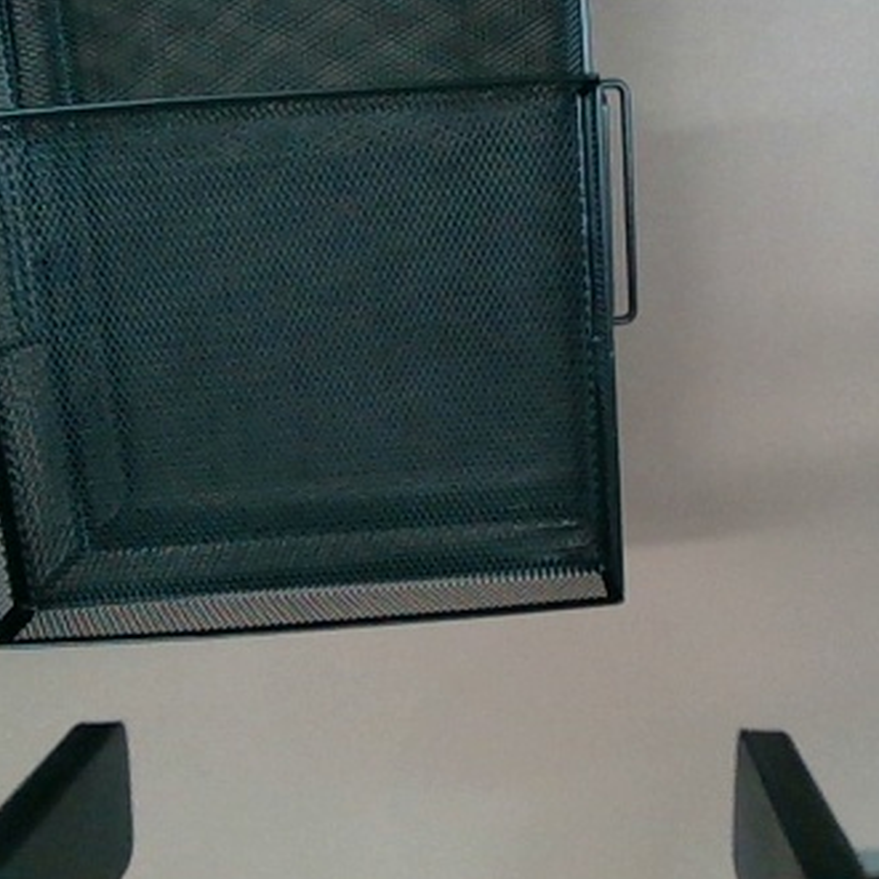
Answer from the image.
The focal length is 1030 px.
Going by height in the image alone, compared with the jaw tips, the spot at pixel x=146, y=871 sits lower.
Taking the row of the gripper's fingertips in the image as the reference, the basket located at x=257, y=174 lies above it.
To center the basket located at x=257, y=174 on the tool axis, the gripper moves 11 centimetres to the left and 12 centimetres up.
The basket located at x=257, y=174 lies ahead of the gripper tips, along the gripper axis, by 36 centimetres.
